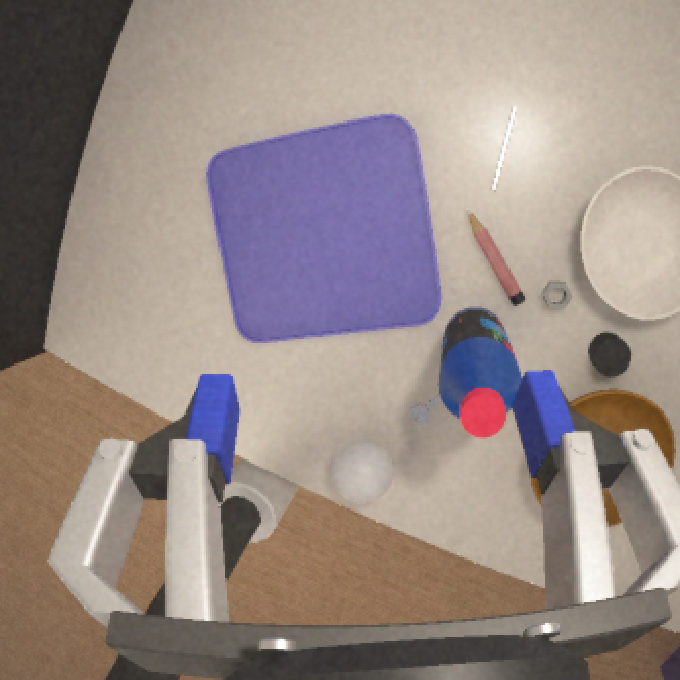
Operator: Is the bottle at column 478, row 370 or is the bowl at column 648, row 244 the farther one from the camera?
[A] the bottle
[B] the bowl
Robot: B
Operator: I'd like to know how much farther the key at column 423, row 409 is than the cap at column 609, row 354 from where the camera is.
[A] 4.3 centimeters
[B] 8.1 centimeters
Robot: B
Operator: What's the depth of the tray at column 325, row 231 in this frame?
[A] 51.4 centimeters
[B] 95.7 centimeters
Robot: A
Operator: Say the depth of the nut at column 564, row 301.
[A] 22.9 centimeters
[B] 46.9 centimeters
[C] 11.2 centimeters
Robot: B
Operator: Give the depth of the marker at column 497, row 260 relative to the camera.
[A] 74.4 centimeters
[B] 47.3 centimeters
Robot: B
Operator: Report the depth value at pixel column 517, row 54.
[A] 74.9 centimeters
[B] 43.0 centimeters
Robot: B
